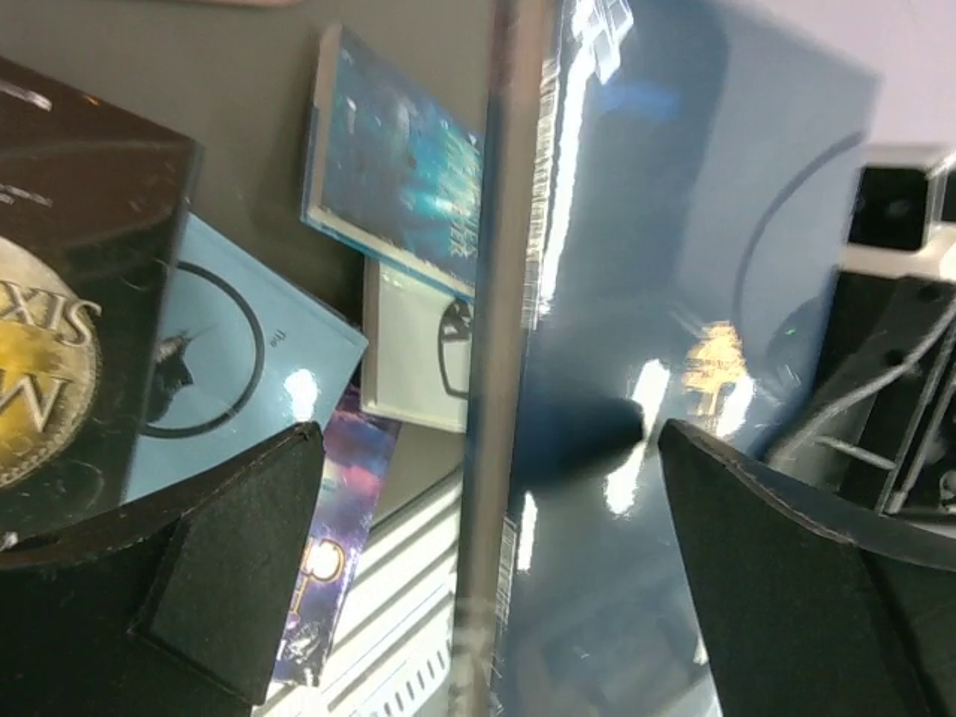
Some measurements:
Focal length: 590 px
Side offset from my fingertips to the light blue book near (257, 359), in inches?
Probably 5.0 in to the left.

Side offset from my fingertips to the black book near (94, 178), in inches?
Probably 7.1 in to the left.

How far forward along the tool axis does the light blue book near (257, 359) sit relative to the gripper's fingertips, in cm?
Around 12.3 cm to go.

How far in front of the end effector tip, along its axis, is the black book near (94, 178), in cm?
Around 14.9 cm forward.

